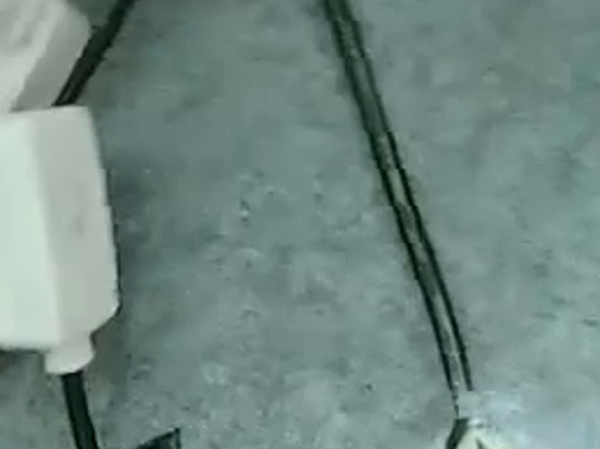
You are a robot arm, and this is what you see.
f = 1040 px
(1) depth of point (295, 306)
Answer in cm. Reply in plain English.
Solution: 23.6 centimeters, roughly.
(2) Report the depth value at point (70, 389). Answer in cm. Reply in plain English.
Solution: I'd estimate 23.8 centimeters.
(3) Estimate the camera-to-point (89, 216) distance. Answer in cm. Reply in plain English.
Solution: Its depth is about 22.2 centimeters.
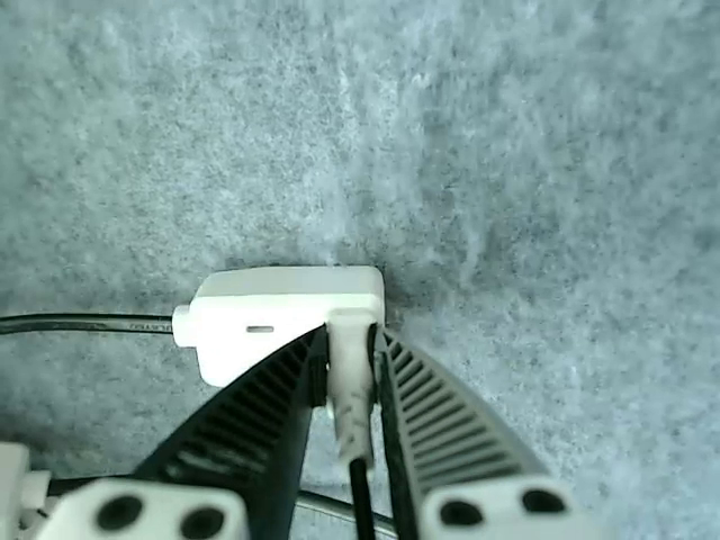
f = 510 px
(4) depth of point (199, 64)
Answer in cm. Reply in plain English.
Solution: 16.7 centimeters, roughly.
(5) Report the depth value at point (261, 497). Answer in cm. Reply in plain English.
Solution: I'd estimate 8.1 centimeters.
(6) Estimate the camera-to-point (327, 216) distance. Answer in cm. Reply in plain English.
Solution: Its depth is about 18.7 centimeters.
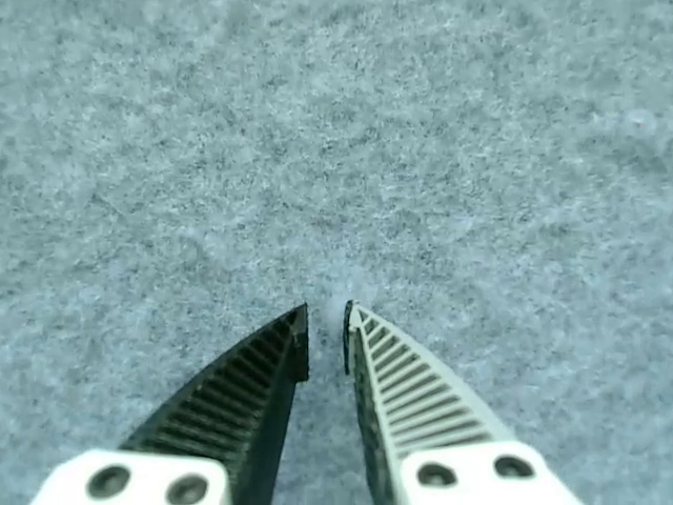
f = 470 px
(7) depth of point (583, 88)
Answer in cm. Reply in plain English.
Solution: 13.2 centimeters, roughly.
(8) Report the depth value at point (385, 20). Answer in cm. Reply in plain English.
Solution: I'd estimate 13.6 centimeters.
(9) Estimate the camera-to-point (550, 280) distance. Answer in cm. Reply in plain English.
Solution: Its depth is about 12.8 centimeters.
